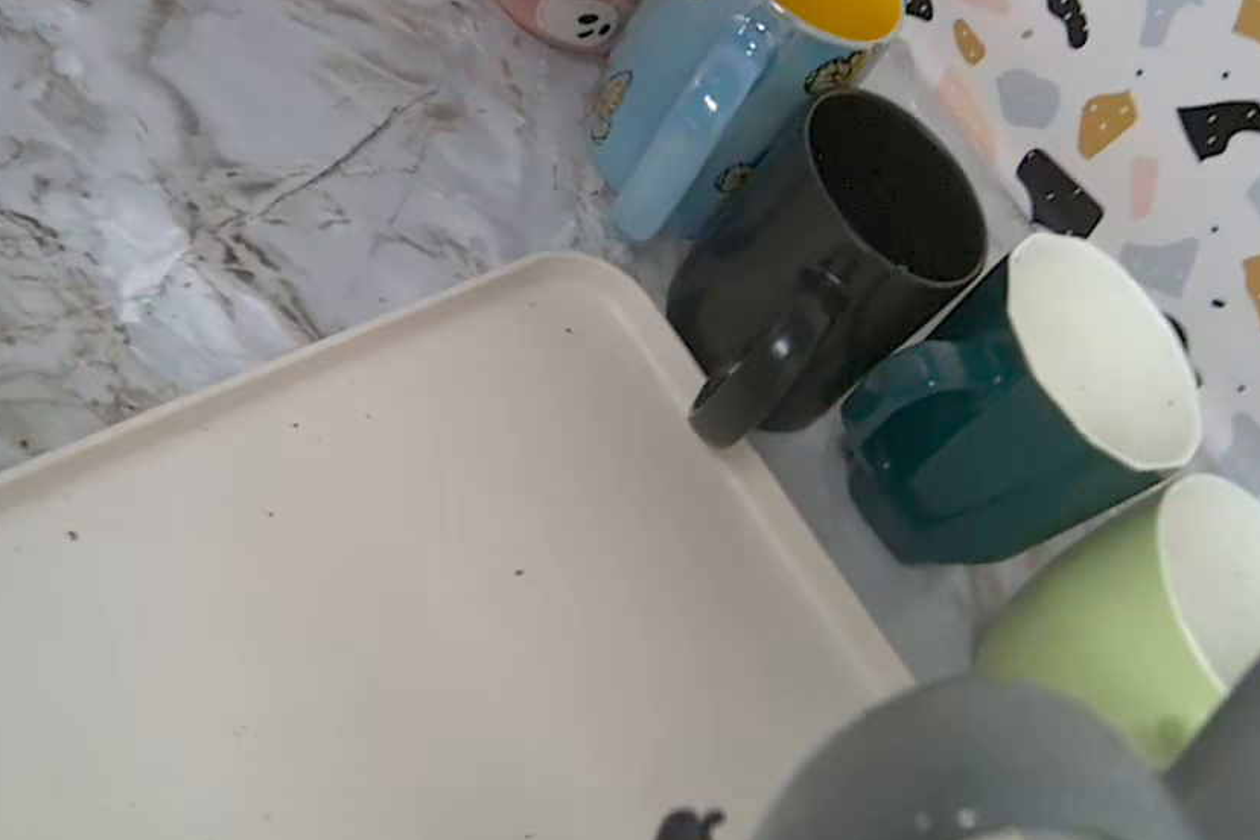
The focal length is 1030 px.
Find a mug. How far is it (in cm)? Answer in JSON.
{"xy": [763, 25], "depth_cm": 33.9}
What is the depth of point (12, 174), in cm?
30.0
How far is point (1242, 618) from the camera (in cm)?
34.2
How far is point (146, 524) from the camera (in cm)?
26.6
